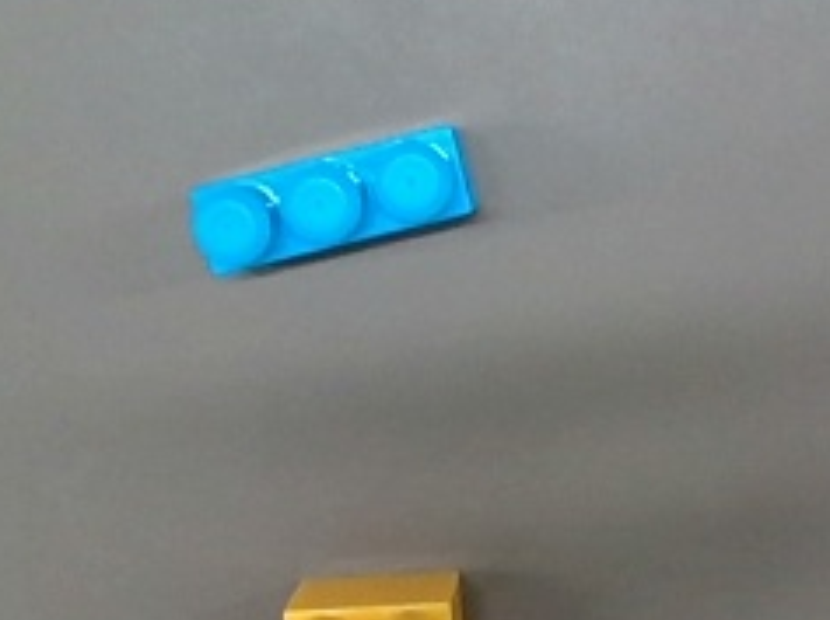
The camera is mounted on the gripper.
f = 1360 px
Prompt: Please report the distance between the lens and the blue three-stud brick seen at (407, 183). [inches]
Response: Around 18.0 in

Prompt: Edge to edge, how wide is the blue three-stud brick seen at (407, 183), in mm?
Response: Around 33 mm

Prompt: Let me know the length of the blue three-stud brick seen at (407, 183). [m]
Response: Around 0.096 m

